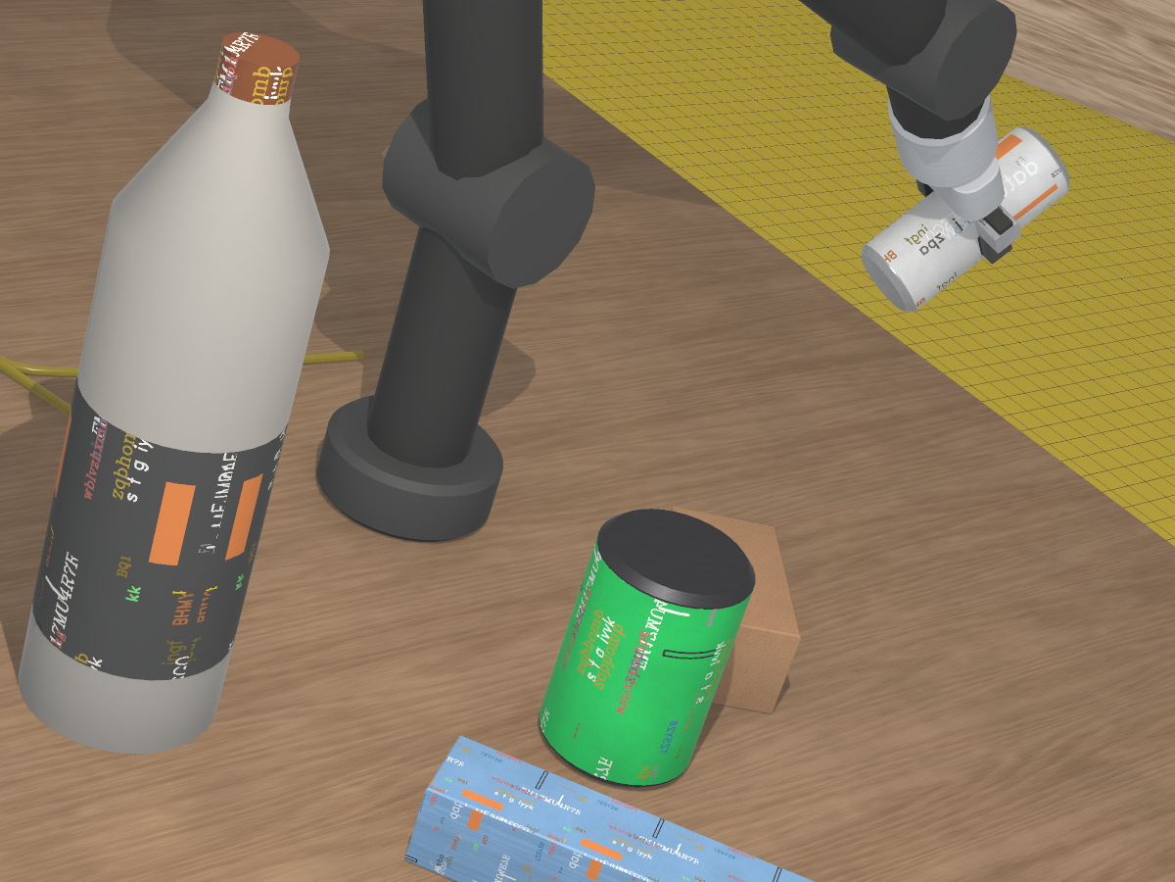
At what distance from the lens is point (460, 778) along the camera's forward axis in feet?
3.456

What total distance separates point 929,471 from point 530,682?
387mm

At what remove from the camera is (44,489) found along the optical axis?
4.016 ft

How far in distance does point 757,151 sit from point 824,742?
7.952 ft

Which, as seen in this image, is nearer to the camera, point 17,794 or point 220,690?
point 17,794

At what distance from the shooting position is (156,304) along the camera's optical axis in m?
0.966

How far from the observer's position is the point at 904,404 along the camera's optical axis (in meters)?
1.559

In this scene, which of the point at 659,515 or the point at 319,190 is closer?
the point at 659,515

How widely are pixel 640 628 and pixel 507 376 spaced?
37.6cm

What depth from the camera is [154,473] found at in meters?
1.000

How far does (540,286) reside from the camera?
5.119 feet

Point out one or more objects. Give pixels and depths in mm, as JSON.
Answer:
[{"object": "bottle", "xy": [178, 418], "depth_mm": 988}]

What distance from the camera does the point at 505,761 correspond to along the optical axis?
1.071 m

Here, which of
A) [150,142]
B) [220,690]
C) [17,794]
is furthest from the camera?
[150,142]

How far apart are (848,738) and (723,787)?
0.091 metres

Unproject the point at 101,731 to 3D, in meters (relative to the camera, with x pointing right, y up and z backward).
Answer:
(-0.207, -0.123, -1.064)

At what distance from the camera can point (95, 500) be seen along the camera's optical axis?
1.015 m

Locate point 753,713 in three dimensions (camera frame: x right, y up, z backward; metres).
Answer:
(0.081, -0.133, -1.225)
